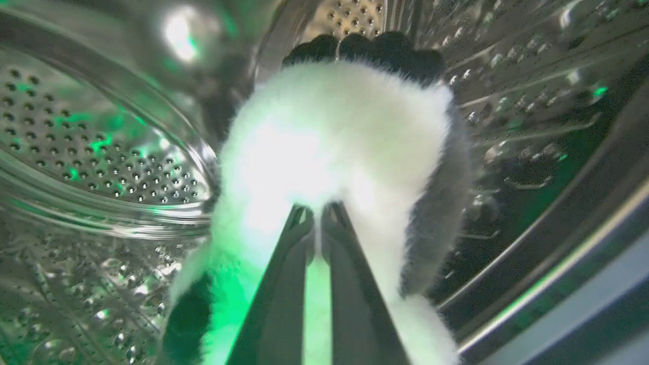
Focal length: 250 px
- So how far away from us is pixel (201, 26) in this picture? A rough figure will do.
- Approximately 25 centimeters.
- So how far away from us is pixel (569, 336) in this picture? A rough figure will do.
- Approximately 11 centimeters.
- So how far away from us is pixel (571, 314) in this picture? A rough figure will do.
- Approximately 11 centimeters.
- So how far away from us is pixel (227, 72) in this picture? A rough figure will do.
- Approximately 29 centimeters.
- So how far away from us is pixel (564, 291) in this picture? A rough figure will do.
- Approximately 11 centimeters.
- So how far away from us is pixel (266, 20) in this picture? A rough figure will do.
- Approximately 27 centimeters.
